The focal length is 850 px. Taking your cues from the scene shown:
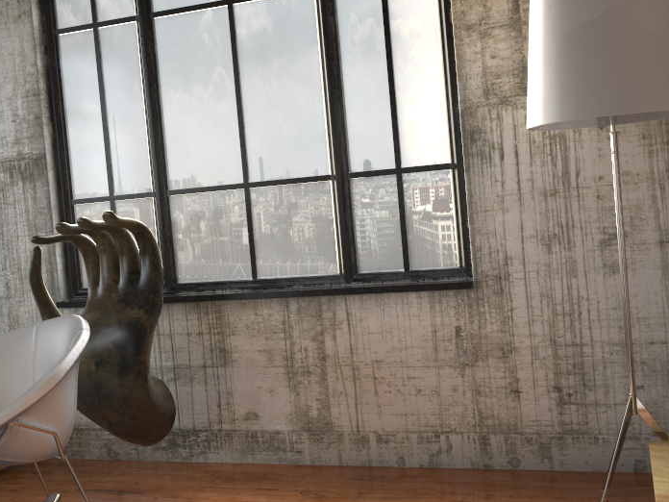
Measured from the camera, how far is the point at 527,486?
4134 millimetres

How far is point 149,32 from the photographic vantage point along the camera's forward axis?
4.92 m

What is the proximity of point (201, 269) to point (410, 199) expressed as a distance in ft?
4.31

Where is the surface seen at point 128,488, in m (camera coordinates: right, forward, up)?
(-1.11, 4.59, -1.27)

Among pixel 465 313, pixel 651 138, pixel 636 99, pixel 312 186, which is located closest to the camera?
pixel 636 99

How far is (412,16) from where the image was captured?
14.6 feet

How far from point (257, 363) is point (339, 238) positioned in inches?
33.6

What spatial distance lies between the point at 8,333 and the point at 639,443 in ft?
10.1

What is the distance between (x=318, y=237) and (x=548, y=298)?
1.28 m

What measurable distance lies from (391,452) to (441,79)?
1990 millimetres

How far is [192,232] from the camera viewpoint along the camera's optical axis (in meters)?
4.96

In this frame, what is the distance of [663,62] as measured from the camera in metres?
3.21

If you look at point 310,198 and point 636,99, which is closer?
point 636,99

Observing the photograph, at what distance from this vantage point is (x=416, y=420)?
4.52 metres

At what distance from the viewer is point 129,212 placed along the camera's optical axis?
5.08 metres

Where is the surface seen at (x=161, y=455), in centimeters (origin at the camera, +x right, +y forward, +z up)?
(-102, 503, -120)

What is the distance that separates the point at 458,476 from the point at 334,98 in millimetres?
2072

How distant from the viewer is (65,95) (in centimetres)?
515

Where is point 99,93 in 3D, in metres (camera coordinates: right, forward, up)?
(-1.41, 5.06, 0.94)

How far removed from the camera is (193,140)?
4.90 m

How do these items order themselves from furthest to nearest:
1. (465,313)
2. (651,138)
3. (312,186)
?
1. (312,186)
2. (465,313)
3. (651,138)

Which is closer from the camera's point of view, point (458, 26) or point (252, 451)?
point (458, 26)

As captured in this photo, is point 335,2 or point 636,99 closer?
point 636,99
